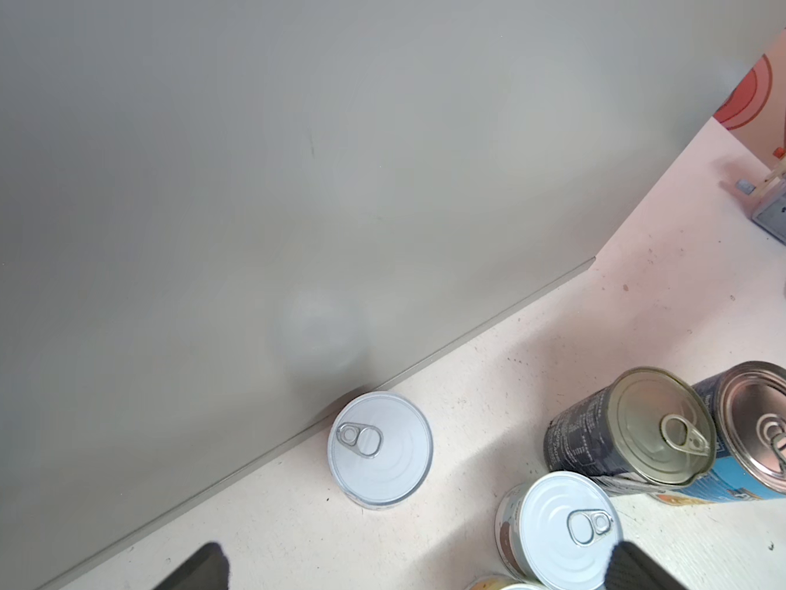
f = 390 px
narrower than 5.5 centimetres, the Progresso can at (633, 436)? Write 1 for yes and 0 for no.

0

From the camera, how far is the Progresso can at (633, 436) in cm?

25.0 centimetres

